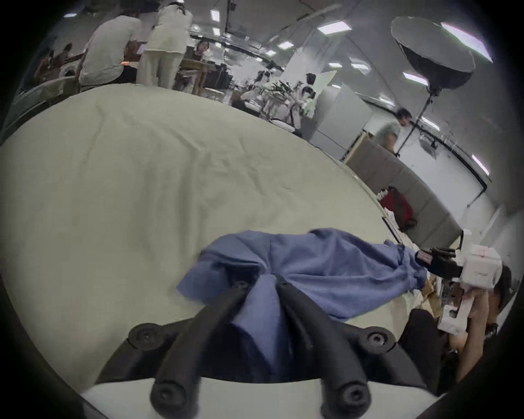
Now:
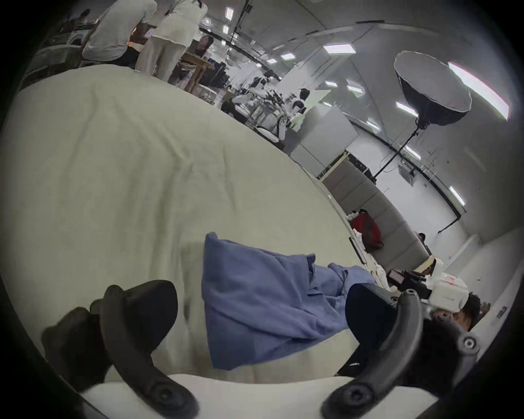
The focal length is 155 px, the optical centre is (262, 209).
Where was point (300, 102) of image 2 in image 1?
[308, 88]
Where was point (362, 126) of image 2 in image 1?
[375, 103]
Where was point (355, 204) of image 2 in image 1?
[382, 182]
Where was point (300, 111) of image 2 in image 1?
[310, 97]
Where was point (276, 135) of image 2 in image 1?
[291, 125]
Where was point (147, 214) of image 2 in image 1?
[167, 203]
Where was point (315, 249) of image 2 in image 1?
[351, 228]
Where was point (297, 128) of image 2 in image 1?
[311, 115]
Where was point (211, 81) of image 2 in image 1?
[216, 84]
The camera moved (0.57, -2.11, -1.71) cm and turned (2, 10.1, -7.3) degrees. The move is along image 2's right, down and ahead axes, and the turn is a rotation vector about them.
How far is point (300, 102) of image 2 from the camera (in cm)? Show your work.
Same point in image 1: (308, 88)
Lens distortion: too large to triangulate
Depth ≈ 240.2 cm
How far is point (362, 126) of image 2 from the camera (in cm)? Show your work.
Same point in image 1: (375, 103)
Lens distortion: too large to triangulate
Depth ≈ 610.6 cm
